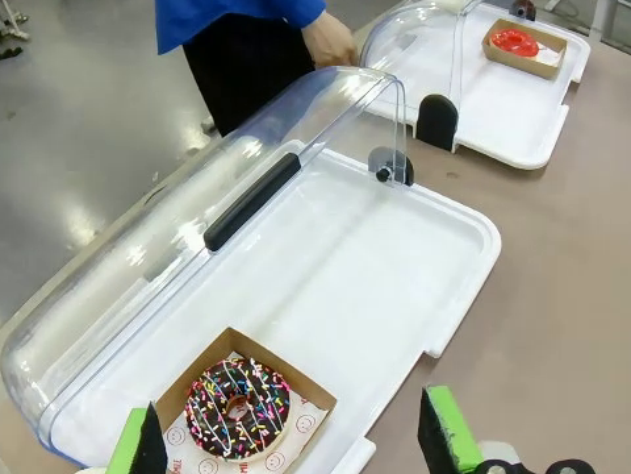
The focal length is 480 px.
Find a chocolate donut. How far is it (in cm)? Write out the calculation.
Location: (239, 403)
Opposite edges: (213, 453), (261, 364)
Apparent span = √((261 − 213)² + (453 − 364)²) = 101 px
Physical span ≈ 8.9 cm
Depth = focal length × physical span ÷ apparent span = 480 × 8.9 ÷ 101 = 42.3 cm
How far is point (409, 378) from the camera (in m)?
0.426
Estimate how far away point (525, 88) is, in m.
0.654
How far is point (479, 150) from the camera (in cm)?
56.2
